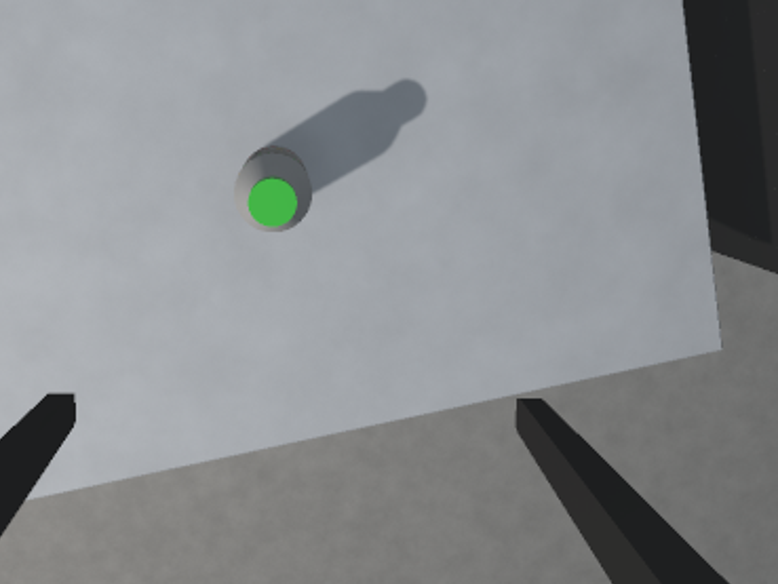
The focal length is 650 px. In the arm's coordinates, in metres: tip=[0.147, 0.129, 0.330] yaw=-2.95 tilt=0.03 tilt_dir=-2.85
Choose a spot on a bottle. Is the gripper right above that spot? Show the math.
Bottle: at (273, 190)
Going straight down, the gripper lands at: (285, 203)
Error right in the image ~ -0.008 m
Error up in the image ~ 0.008 m
Image right, in the arm's axes = (cos(yaw), sin(yaw)) = (cos(-2.95), sin(-2.95)) = (-0.982, -0.190)
Image up, in the arm's axes = (-sin(yaw), cos(yaw)) = (0.190, -0.982)
Move = error right * image right + error up * image up = -0.008 * (-0.982, -0.190) + 0.008 * (0.190, -0.982) = (0.009, -0.006) m
New position = tip + move = (0.147, 0.129) + (0.009, -0.006) = (0.156, 0.123) m
Length of the move = sqrt(0.009**2 + (-0.006)**2) = 0.011 m
Lined up (within 0.02 m)? 0.011 < 0.02, so yes
